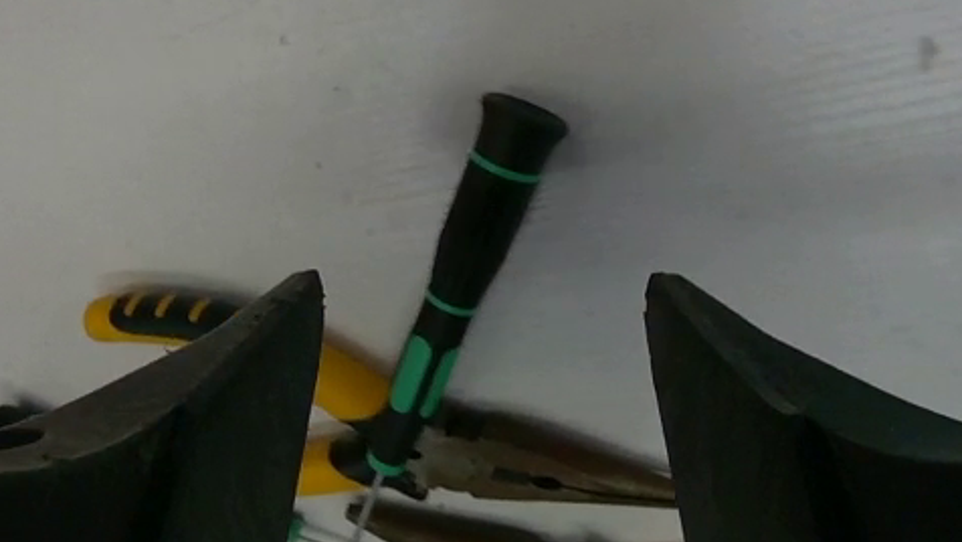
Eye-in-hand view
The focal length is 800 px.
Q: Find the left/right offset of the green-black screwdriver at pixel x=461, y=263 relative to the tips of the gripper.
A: About 4mm to the left, I think.
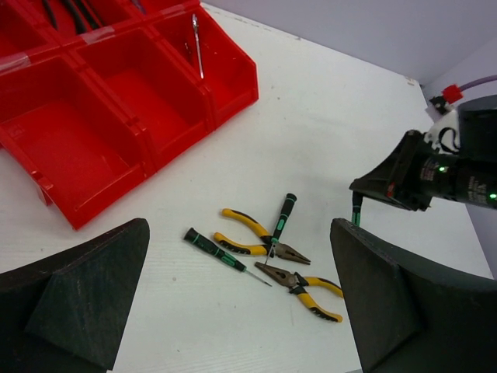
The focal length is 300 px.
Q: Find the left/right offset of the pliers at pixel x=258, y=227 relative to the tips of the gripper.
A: About 18mm to the right, I think.
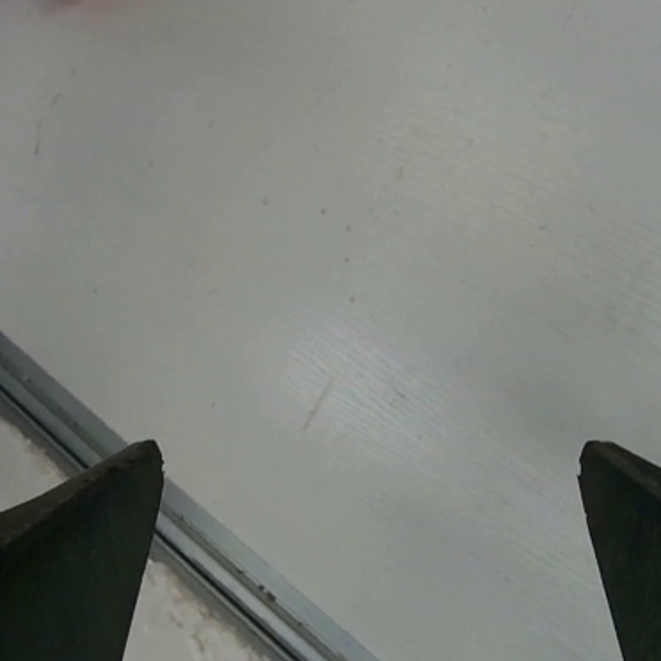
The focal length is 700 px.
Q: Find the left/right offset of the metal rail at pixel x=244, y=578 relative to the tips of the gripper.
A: About 68mm to the left, I think.
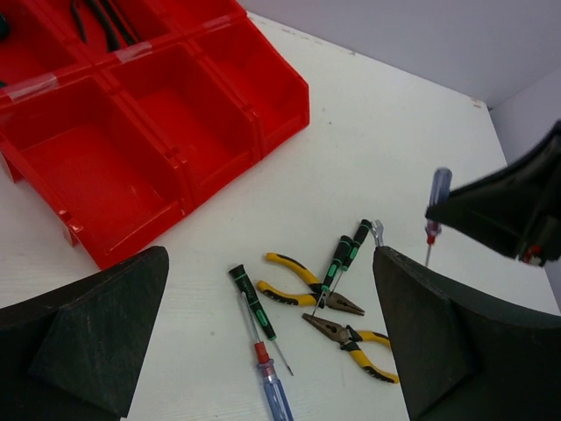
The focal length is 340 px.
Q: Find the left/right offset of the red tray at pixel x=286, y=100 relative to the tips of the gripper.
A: About 11mm to the right, I think.
